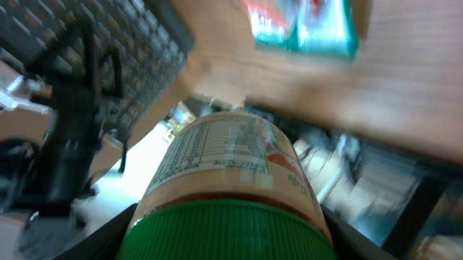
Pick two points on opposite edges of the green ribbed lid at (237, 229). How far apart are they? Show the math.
True size ≈ 5.1 cm
Edges: (131, 229), (316, 229)
Size in the image = 316 − 131 = 185 px
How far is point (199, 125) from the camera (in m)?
0.096
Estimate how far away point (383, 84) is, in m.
0.267
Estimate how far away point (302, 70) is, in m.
0.352
